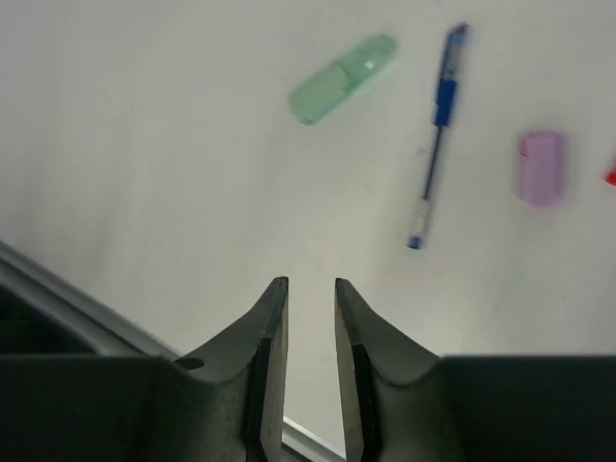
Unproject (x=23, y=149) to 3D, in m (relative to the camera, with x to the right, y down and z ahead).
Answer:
(-0.310, -0.089, 0.444)

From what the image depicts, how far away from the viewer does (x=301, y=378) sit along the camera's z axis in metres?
0.314

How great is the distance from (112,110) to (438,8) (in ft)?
0.981

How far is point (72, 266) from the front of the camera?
1.373ft

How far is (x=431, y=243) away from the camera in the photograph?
0.269 m

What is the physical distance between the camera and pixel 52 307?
434 mm

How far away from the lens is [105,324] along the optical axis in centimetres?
40.3

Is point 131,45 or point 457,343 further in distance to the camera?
point 131,45

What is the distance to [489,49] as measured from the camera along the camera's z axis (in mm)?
249

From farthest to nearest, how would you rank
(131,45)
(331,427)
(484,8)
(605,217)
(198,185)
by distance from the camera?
(131,45) > (198,185) > (331,427) > (484,8) > (605,217)

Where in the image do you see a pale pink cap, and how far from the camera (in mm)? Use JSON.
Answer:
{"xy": [542, 166], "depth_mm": 231}

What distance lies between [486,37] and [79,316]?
441 millimetres

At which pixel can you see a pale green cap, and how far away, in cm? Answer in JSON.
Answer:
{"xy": [342, 79], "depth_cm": 28.7}

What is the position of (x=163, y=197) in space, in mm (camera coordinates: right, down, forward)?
(-128, -29, 363)

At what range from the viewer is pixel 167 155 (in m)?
0.359

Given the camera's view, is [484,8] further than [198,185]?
No

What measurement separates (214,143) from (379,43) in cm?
15.1

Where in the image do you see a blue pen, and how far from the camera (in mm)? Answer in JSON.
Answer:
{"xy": [436, 139], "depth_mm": 264}

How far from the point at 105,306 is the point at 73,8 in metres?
0.295

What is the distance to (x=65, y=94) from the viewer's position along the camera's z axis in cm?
41.2
